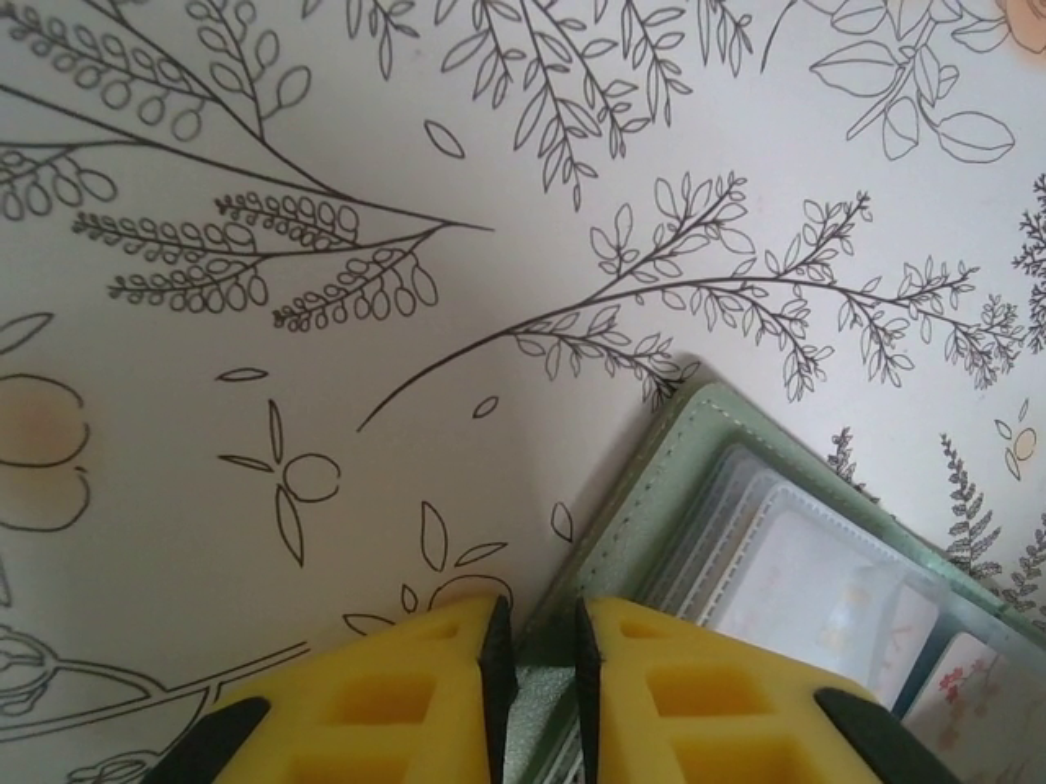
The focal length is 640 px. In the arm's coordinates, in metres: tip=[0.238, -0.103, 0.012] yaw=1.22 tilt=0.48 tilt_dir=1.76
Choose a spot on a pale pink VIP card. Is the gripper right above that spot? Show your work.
Pale pink VIP card: at (978, 711)
Where the gripper would land: (536, 621)
Error right in the picture ≈ 0.096 m
Error up in the picture ≈ -0.041 m
Picture right, in the arm's axes = (cos(yaw), sin(yaw)) = (cos(1.22), sin(1.22)) = (0.344, 0.939)
Picture up, in the arm's axes = (-sin(yaw), cos(yaw)) = (-0.939, 0.344)
Move = error right * picture right + error up * picture up = 0.096 * (0.344, 0.939) + (-0.041) * (-0.939, 0.344) = (0.072, 0.076) m
Goal = tip + move = (0.238, -0.103) + (0.072, 0.076) = (0.310, -0.027) m
Length of the move = sqrt(0.072^2 + 0.076^2) = 0.105 m
Lined up (within 0.02 m)? 0.105 >= 0.02, so no
